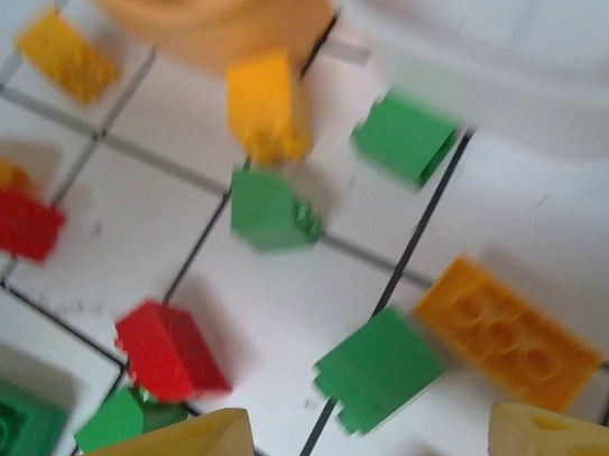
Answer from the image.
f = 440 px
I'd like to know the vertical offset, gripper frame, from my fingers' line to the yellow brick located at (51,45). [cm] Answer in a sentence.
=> The vertical component of the yellow brick located at (51,45)'s offset from the gripper axis, in the wrist image, is 7.3 centimetres up.
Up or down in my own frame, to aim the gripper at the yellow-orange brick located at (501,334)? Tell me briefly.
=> It's down in the gripper's frame.
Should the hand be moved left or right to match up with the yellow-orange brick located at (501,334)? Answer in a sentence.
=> Measured against the claw, the yellow-orange brick located at (501,334) lies right.
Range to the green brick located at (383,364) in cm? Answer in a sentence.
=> The scene depth at the green brick located at (383,364) is 16.2 centimetres.
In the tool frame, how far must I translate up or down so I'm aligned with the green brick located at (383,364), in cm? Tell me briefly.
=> It's 3.2 centimetres down in the gripper's frame.
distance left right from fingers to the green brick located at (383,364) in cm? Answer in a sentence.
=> In the left-right direction, the green brick located at (383,364) is displaced from the claw by 0.7 centimetres right.
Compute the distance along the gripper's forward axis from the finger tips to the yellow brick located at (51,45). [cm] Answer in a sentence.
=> Along the gripper's pointing direction, the yellow brick located at (51,45) lies ahead of the fingertips by 20.6 centimetres.
